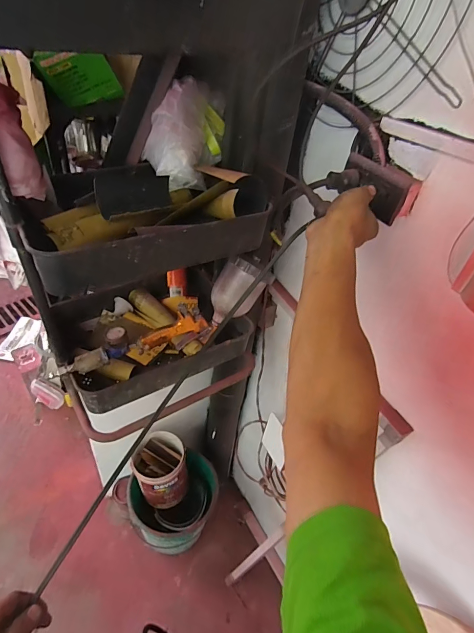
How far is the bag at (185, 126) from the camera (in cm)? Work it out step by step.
Opposite edges: (187, 76), (186, 188)
True span ~ 20.9 cm
Apparent span = sqrt((187 - 186)**2 + (188 - 76)**2) = 112 px
Focal length ~ 360 px
Distance = focal length * true span / apparent span = 360 * 20.9 / 112 = 67.2 cm
